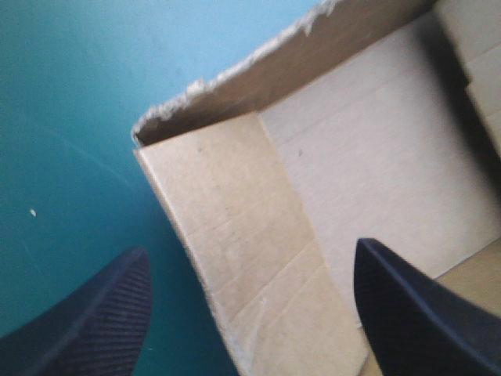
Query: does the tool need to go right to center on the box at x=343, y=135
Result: Yes.
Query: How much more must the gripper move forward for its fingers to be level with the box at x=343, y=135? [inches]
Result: 7.0
